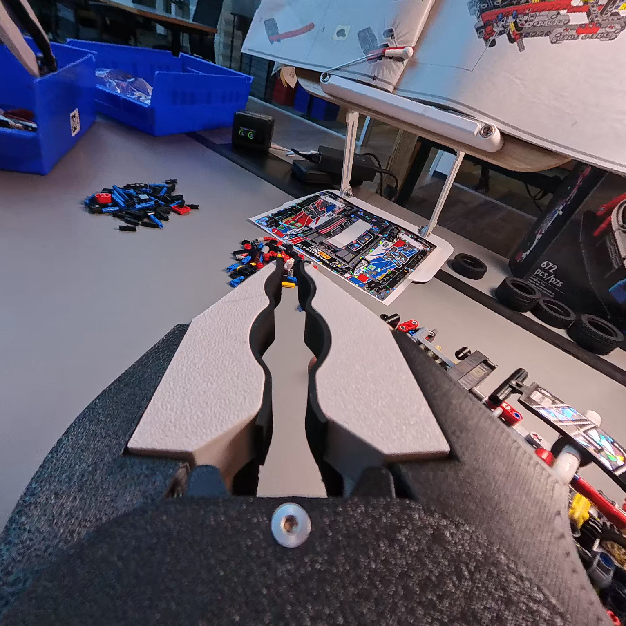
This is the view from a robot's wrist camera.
Question: When you look at this picture and think about how far things are from the camera, which would you say is nearer, the spot at (137,13) or the spot at (466,134)? Reply in plain English.
Answer: From the camera's viewpoint, the closer of the spot at (137,13) and the spot at (466,134) is the spot at (466,134).

Question: Check the photo: how much farther is the spot at (397,34) than the spot at (230,368)? Reply in plain English.
Answer: The spot at (397,34) is more remote from the camera than the spot at (230,368) by 244 mm.

Question: So how far away from us is the spot at (27,184) in this picture? Reply in plain English.
Answer: The camera is separated from the spot at (27,184) by 344 mm.

Question: What depth does the camera see the spot at (71,271) at? Reply in plain English.
Answer: The image puts the spot at (71,271) at a depth of 267 mm.

Question: depth from camera for the spot at (513,15)
Reply in plain English.
Answer: The camera's distance to the spot at (513,15) comes out to 288 mm.

